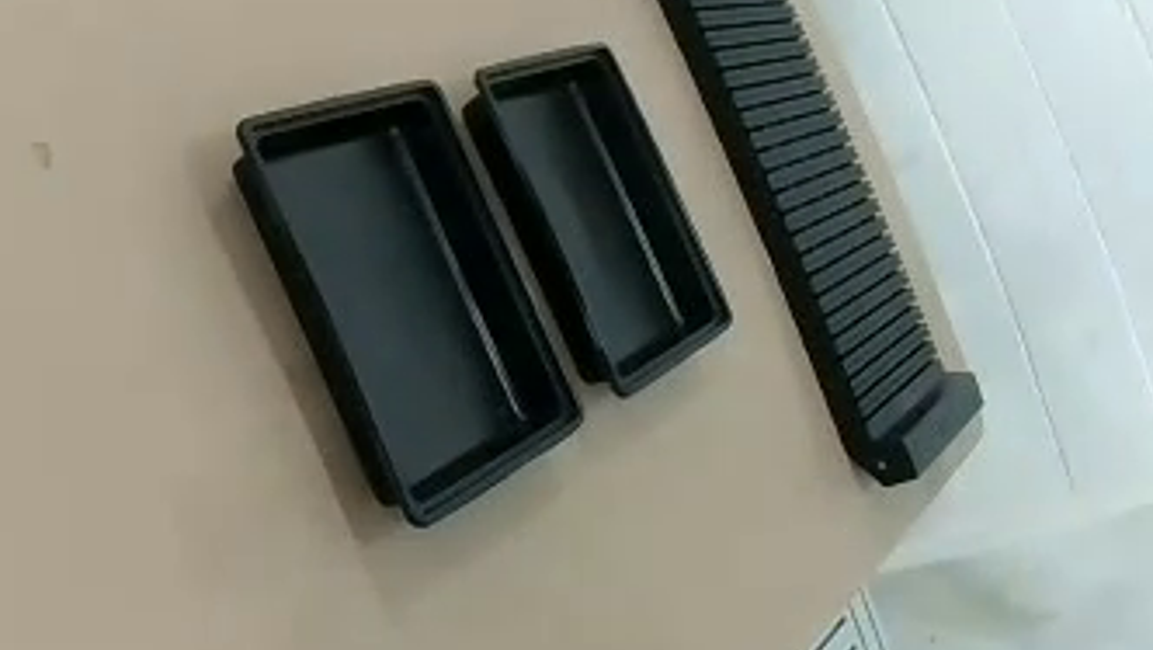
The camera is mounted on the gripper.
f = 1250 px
After exchanging the two side halves of this picture, would the left half contain the part of the rack at column 793, row 158? yes
Facing the same way as the lens, would the rack at column 793, row 158 be off to your right or left? right
